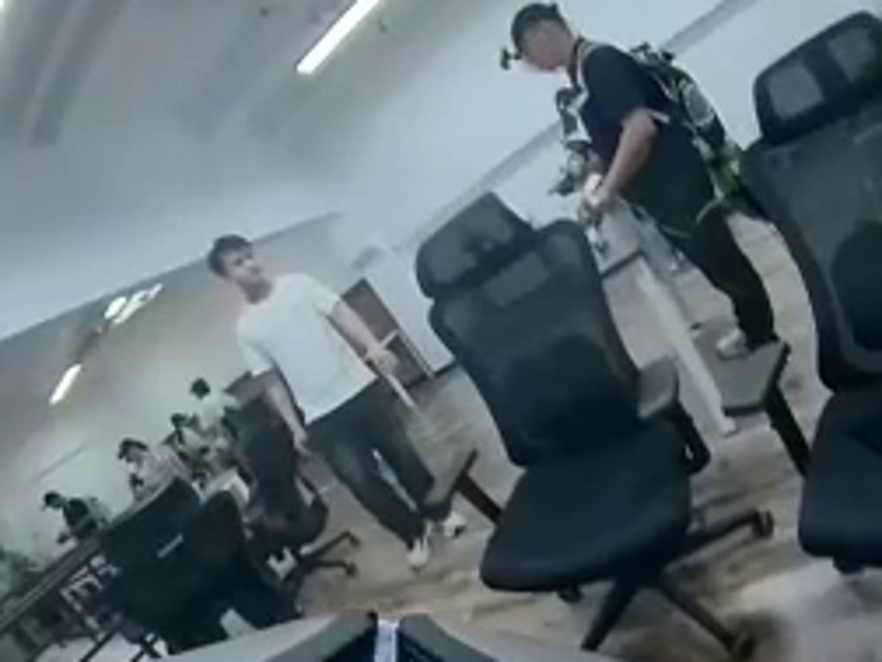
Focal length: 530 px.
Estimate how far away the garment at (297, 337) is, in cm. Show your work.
Real size ≈ 59.4 cm
Edge pixels: (268, 294), (342, 405)
Size in the image = √((342 - 268)² + (405 - 294)²) = 133 px
Distance from the camera = focal length × real size / size in the image = 530 × 59.4 / 133 = 236.7 cm
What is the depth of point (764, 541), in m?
1.187
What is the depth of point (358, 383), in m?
2.371
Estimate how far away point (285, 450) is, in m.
2.688
